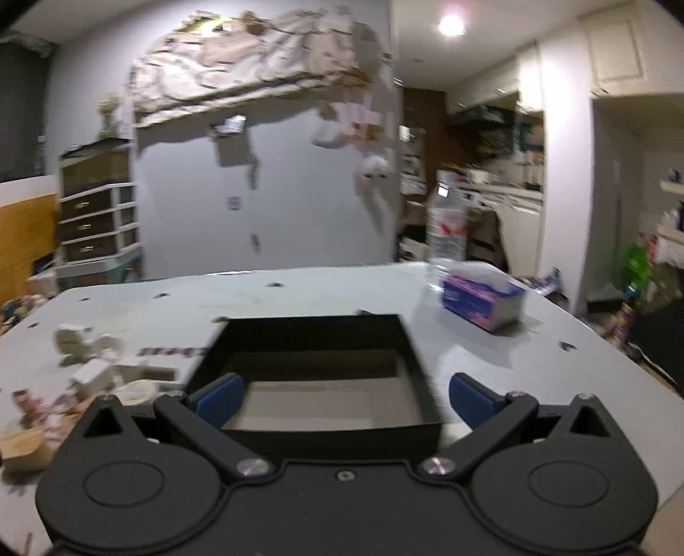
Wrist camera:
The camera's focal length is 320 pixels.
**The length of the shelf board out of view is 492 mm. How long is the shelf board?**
492 mm

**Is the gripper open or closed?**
The gripper is open.

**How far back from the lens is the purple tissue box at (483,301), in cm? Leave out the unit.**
42

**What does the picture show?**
A robot gripper faces a white table holding an open black box, a clear bottle, a tissue box and small items, with a kitchen area behind.

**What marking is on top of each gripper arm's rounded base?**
An oval outline

